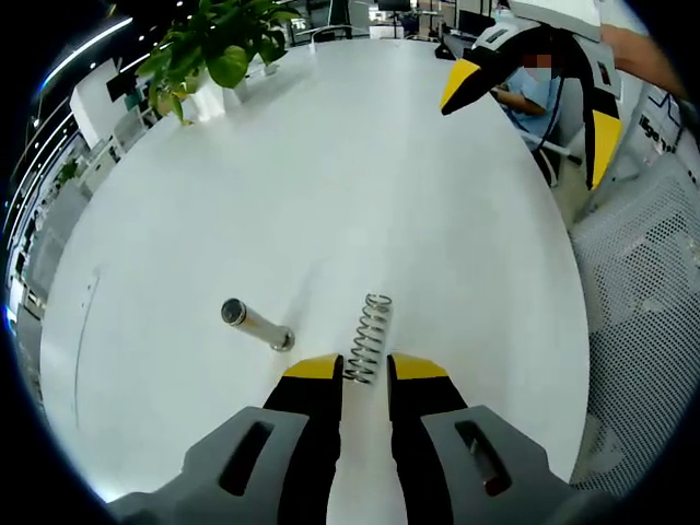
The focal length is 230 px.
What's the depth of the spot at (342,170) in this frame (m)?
I'd estimate 0.208 m.
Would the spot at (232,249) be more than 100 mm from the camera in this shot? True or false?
True
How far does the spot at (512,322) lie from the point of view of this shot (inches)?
About 4.9 in from the camera.
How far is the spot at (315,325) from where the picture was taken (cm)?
Roughly 13.5 cm from the viewpoint.
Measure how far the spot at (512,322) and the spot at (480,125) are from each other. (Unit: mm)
Around 272 mm, point to point.
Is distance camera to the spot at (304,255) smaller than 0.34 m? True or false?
True
